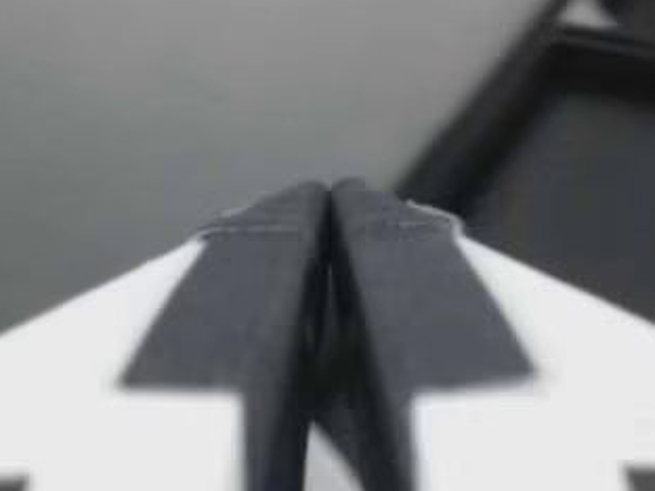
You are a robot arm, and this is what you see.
what depth is the point at (x=223, y=280) at

Looking through the camera, the point at (x=223, y=280) is about 0.089 m away.

what depth is the point at (x=34, y=57) at

Looking through the camera, the point at (x=34, y=57) is about 0.447 m away.

what depth is the point at (x=24, y=202) at

Looking through the camera, the point at (x=24, y=202) is about 0.465 m away.

what depth is the point at (x=343, y=47) at

Looking through the camera, the point at (x=343, y=47) is about 0.578 m away.

what depth is the point at (x=22, y=112) at

Looking through the camera, the point at (x=22, y=112) is about 0.451 m away.

what depth is the point at (x=240, y=150) at

Looking through the camera, the point at (x=240, y=150) is about 0.547 m away.

